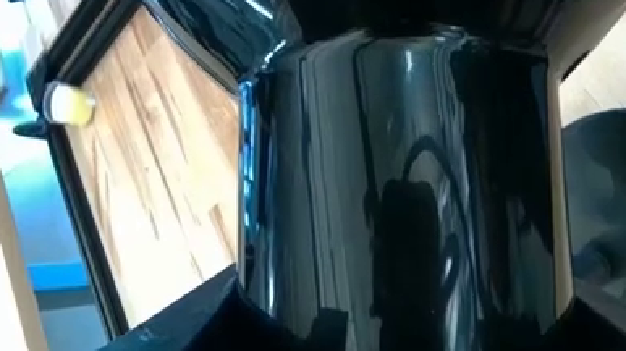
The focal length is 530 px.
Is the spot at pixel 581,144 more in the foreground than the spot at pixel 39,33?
yes
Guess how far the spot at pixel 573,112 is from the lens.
34.6 cm
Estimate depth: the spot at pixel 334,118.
7.6 cm
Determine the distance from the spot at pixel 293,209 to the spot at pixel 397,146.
1.8 cm
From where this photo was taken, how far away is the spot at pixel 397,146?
7.3 cm
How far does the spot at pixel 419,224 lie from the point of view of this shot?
7.2 cm
